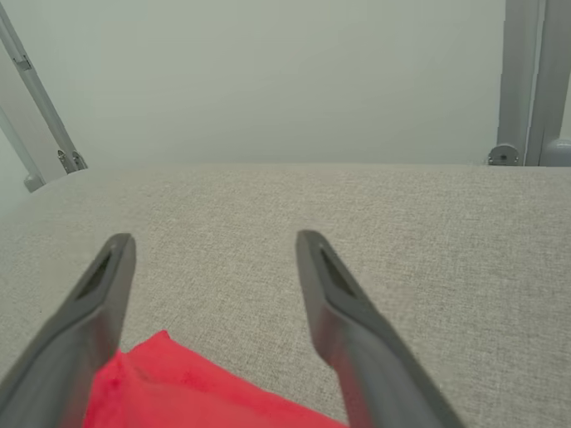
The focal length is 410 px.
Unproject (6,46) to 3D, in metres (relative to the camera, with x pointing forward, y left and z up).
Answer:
(0.886, 0.679, 0.418)

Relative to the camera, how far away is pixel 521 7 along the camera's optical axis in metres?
0.54

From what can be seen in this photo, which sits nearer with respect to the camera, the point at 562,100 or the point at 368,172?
the point at 368,172

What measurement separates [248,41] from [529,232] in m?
0.54

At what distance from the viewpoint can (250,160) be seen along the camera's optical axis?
835 mm

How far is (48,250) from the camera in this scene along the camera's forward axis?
1.288 ft

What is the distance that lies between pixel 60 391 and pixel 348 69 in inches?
25.88

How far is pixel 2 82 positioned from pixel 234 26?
65.2cm

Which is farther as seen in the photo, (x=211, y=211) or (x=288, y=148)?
(x=288, y=148)

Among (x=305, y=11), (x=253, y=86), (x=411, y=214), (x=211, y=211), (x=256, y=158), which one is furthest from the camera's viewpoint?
(x=256, y=158)

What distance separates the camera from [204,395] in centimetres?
20.3

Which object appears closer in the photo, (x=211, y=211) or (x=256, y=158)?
(x=211, y=211)

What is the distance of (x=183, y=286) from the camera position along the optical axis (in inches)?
12.01

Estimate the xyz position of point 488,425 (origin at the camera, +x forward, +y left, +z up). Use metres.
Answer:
(0.198, -0.088, -0.093)

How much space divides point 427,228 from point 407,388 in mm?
256

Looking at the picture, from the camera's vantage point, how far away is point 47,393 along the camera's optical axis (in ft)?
0.20

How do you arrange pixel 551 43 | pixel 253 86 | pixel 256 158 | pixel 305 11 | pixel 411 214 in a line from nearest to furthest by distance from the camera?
pixel 411 214 < pixel 551 43 < pixel 305 11 < pixel 253 86 < pixel 256 158

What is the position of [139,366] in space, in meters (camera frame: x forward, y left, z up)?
(0.224, 0.083, -0.088)

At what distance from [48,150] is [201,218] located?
0.89 meters

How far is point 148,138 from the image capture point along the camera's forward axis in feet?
2.98

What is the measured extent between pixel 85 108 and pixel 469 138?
808 mm

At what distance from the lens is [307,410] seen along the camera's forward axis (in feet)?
0.68

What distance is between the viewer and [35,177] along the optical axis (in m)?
0.97
